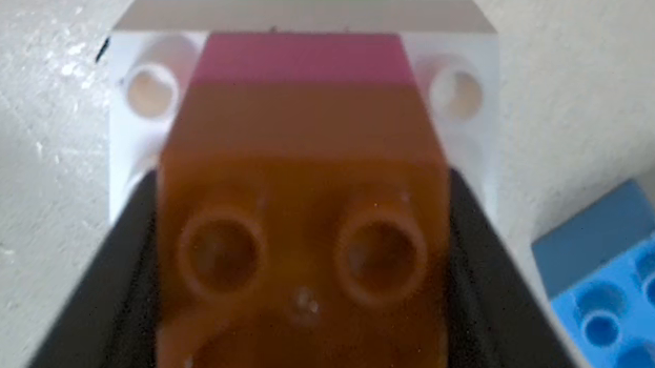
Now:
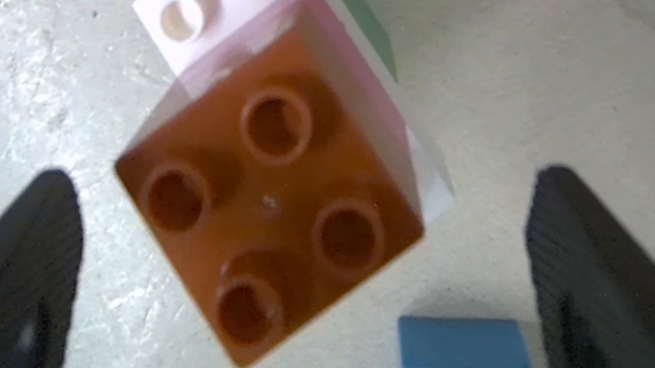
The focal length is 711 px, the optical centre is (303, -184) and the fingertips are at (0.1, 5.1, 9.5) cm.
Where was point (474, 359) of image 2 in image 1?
[608, 247]
